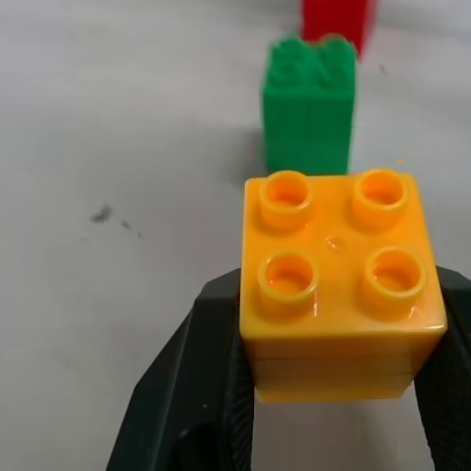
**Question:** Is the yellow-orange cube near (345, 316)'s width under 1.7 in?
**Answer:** yes

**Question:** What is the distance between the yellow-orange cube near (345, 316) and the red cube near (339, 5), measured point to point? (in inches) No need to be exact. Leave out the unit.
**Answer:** 7

